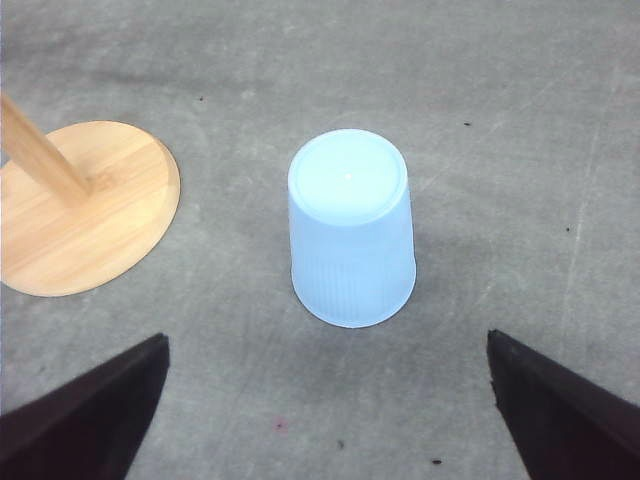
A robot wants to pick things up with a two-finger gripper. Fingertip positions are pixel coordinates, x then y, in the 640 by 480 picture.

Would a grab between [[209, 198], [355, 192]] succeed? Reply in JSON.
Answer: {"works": false, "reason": "finger_hits_object"}

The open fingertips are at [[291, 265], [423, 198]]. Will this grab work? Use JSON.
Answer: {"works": true}

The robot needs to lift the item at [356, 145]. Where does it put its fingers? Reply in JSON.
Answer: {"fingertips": [[272, 227], [427, 218]]}

